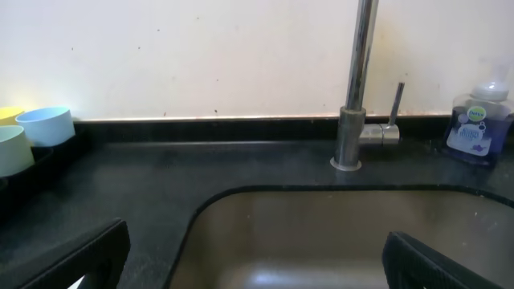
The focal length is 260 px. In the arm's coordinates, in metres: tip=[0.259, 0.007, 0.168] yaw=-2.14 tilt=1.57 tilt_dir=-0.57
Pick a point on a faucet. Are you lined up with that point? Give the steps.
Faucet: at (357, 89)
Where the gripper would land if lowered vertically: below the image
Error right in the image ~ 0.129 m
Error up in the image ~ 0.281 m
Image right, in the arm's axes = (cos(yaw), sin(yaw)) = (cos(-2.14), sin(-2.14)) = (-0.539, -0.842)
Image up, in the arm's axes = (-sin(yaw), cos(yaw)) = (0.842, -0.539)
Move = error right * image right + error up * image up = 0.129 * (-0.539, -0.842) + 0.281 * (0.842, -0.539) = (0.167, -0.260) m
New position = tip + move = (0.259, 0.007) + (0.167, -0.260) = (0.426, -0.253) m
Length of the move = sqrt(0.167**2 + (-0.260)**2) = 0.309 m
Lined up (within 0.02 m)? 0.309 >= 0.02, so no
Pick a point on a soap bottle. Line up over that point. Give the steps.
Soap bottle: at (478, 124)
Where the gripper would land if lowered vertically: below the image
Error right in the image ~ 0.315 m
Error up in the image ~ 0.292 m
Image right, in the arm's axes = (cos(yaw), sin(yaw)) = (cos(-2.14), sin(-2.14)) = (-0.539, -0.842)
Image up, in the arm's axes = (-sin(yaw), cos(yaw)) = (0.842, -0.539)
Move = error right * image right + error up * image up = 0.315 * (-0.539, -0.842) + 0.292 * (0.842, -0.539) = (0.076, -0.423) m
New position = tip + move = (0.259, 0.007) + (0.076, -0.423) = (0.335, -0.416) m
Length of the move = sqrt(0.076**2 + (-0.423)**2) = 0.430 m
Lined up to begin with (within 0.02 m)? 0.430 >= 0.02, so no
